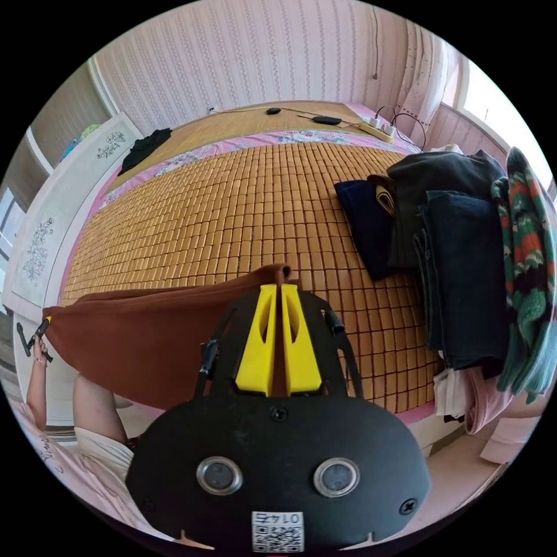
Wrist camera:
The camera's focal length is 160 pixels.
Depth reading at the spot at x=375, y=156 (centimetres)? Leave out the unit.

42

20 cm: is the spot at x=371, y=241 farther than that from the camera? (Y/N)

Y

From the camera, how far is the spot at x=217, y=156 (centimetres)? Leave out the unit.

50

